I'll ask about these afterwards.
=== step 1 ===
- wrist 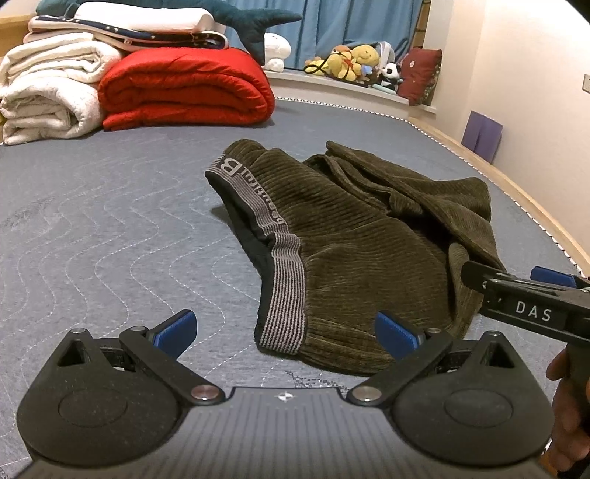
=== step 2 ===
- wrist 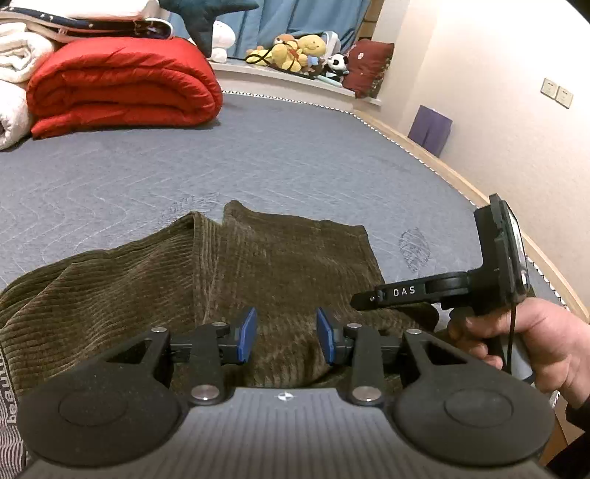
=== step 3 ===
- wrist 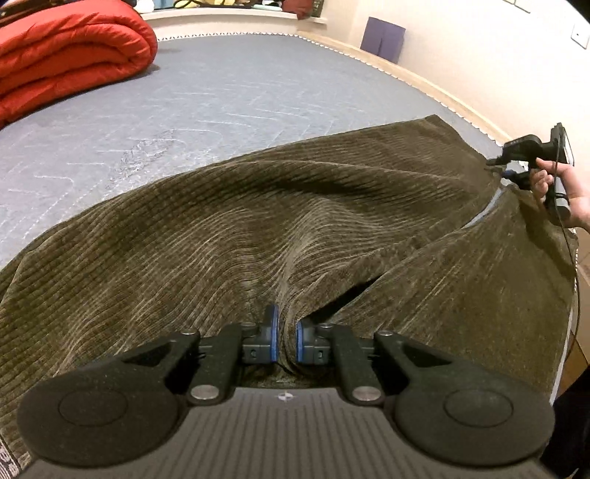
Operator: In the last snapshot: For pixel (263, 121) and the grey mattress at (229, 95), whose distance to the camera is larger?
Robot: the grey mattress at (229, 95)
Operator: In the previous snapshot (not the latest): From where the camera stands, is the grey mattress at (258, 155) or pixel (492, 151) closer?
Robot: the grey mattress at (258, 155)
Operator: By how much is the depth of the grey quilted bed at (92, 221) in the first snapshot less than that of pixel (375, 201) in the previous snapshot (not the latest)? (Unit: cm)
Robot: 23.9 cm
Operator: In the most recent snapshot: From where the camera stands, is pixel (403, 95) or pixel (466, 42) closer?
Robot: pixel (403, 95)
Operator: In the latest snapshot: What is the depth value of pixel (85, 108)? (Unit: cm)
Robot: 39.1 cm
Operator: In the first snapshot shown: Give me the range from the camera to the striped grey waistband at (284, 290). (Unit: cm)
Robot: 27.3 cm
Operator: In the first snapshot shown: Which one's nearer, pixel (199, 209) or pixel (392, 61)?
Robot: pixel (199, 209)
